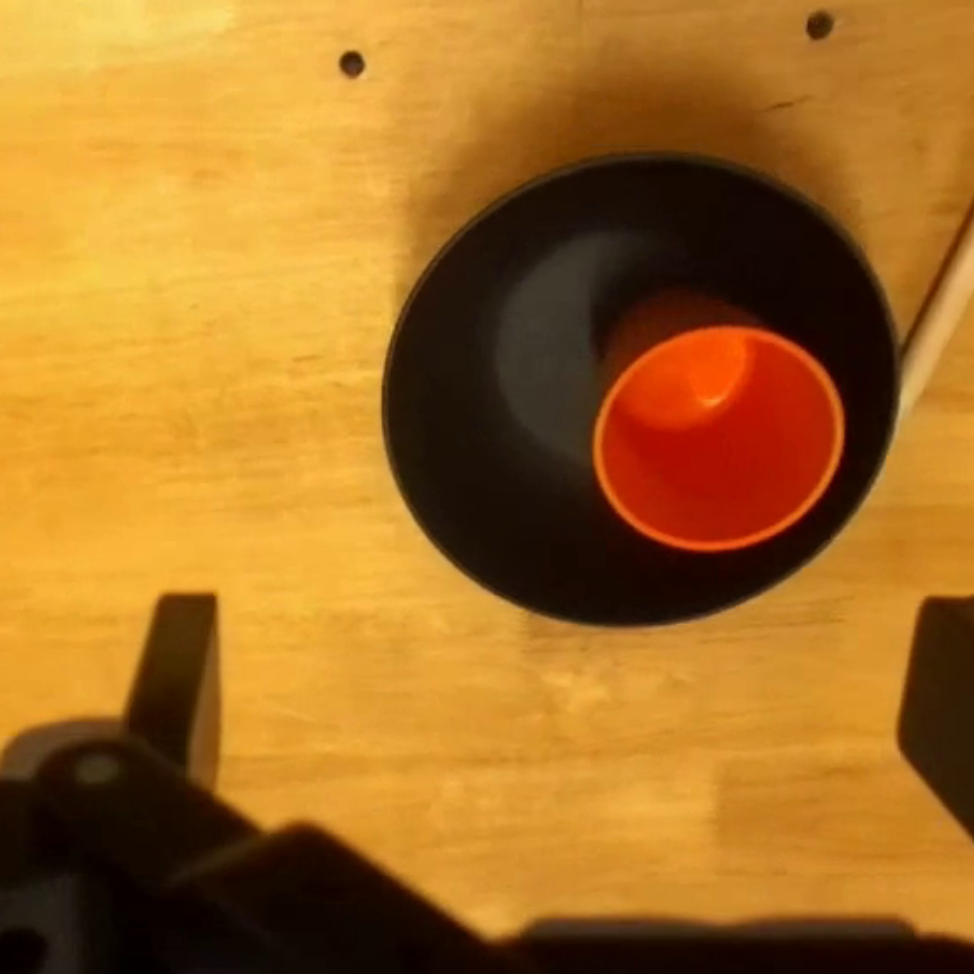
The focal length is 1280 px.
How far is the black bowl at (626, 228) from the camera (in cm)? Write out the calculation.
True span: about 17.1 cm
Edge pixels: (384, 388), (896, 388)
Span in the image = 896 - 384 = 512 px
Distance from the camera = focal length * true span / span in the image = 1280 * 17.1 / 512 = 42.8 cm
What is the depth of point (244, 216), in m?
0.488
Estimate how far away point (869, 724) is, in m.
0.559
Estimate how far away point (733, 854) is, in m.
0.598
